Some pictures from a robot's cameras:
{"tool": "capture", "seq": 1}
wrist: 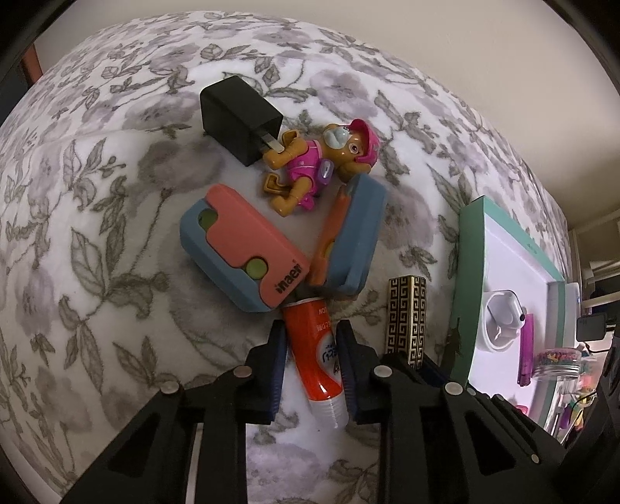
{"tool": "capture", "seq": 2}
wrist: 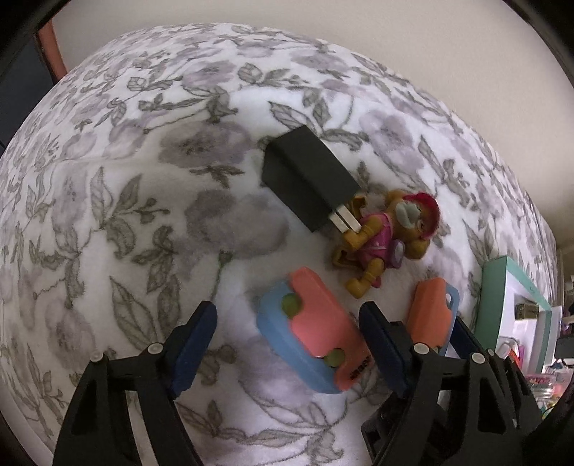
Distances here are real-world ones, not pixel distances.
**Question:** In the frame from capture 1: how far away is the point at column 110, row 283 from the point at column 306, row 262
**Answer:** Close to 0.120 meters.

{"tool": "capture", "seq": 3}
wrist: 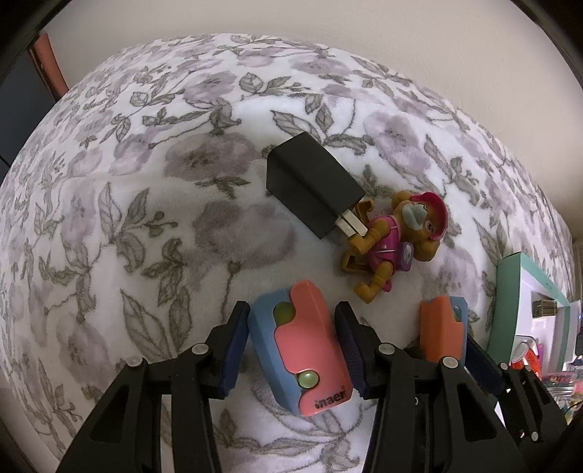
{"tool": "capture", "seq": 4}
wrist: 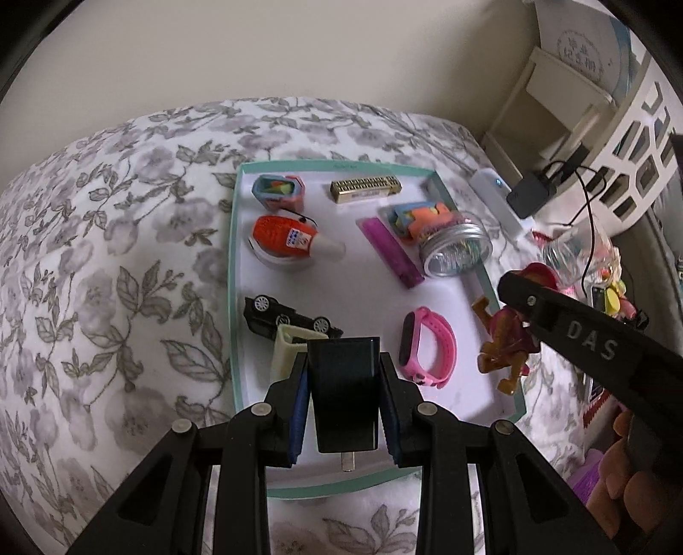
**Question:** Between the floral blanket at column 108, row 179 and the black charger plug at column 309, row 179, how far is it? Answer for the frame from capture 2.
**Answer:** The distance is about 0.154 meters.

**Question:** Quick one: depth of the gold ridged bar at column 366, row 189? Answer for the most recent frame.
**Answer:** Close to 0.261 meters.

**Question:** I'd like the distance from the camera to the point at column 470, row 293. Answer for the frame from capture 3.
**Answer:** Maybe 0.135 meters.

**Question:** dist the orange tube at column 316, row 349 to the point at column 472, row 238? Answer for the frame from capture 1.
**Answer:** Roughly 0.143 meters in a straight line.

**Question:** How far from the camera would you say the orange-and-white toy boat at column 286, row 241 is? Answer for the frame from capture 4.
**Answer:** 0.191 meters, roughly.

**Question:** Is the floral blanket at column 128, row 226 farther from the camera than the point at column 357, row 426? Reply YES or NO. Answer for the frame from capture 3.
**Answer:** YES.

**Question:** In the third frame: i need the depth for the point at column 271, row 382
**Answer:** About 0.095 meters from the camera.

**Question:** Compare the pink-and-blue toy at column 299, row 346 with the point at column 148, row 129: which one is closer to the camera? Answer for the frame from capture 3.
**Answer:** I'd say the pink-and-blue toy at column 299, row 346.

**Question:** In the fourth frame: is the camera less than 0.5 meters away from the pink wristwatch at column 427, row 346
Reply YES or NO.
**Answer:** YES.

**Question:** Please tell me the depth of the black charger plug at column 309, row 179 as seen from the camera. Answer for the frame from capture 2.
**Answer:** Approximately 0.104 meters.

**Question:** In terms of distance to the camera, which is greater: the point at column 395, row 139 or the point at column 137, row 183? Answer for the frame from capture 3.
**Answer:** The point at column 395, row 139 is deeper.

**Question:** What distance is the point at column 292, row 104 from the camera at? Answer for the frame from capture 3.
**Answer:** About 0.176 meters.

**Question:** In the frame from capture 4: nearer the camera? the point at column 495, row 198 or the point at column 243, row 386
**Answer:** The point at column 243, row 386 is nearer the lens.

